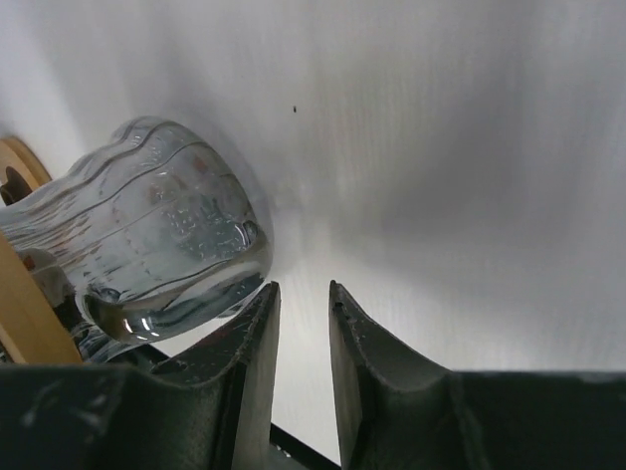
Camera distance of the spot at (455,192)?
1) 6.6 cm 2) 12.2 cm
2
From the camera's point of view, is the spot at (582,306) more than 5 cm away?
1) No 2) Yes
2
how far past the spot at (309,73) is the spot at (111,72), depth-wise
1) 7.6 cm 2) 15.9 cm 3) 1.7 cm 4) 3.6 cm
1
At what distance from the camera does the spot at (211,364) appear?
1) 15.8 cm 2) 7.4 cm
2
